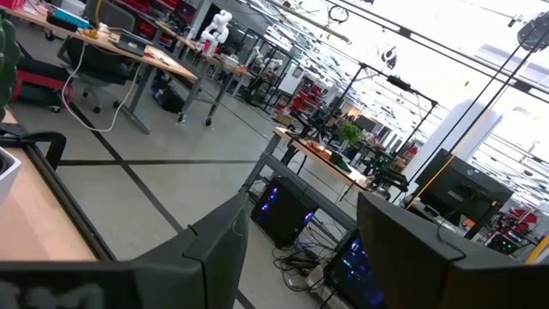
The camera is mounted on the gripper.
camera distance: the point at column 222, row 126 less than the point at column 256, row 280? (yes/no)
No
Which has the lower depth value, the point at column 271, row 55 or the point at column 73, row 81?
point at column 73, row 81
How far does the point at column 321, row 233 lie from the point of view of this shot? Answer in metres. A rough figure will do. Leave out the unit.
2.9
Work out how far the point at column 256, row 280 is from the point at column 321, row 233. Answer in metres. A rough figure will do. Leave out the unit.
1.1
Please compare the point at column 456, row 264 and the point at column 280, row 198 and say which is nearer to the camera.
point at column 456, row 264
